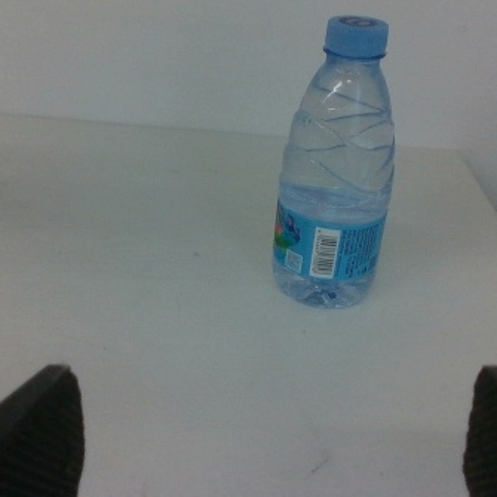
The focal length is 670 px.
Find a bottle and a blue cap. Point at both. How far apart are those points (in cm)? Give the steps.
Bottle: pixel (336, 184), depth: about 37.4 cm
Blue cap: pixel (355, 39), depth: about 34.9 cm
Gap in the image plane: about 7.4 cm
Depth gap = 37.4 - 34.9 = 2.5 cm
Distance = sqrt(gap in the image plane^2 + depth gap^2) = sqrt(7.4^2 + 2.5^2) = 7.8 cm
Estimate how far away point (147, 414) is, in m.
0.33
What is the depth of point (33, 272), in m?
0.42
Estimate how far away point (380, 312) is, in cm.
41.7
